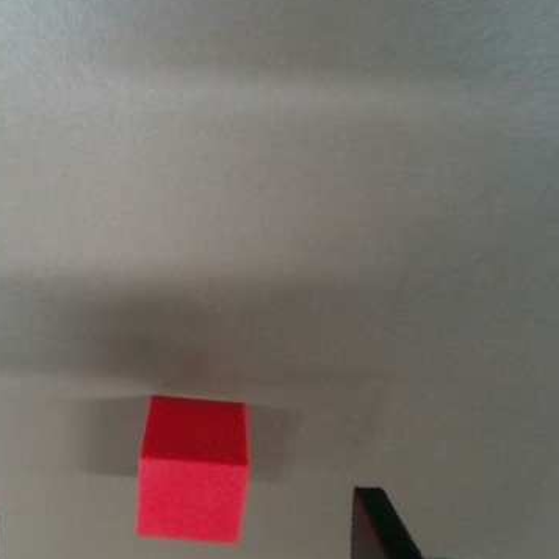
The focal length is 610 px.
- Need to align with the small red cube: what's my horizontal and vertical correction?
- 0.5 centimeters right, 1.1 centimeters up
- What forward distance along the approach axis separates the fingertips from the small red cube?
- 3.5 centimeters
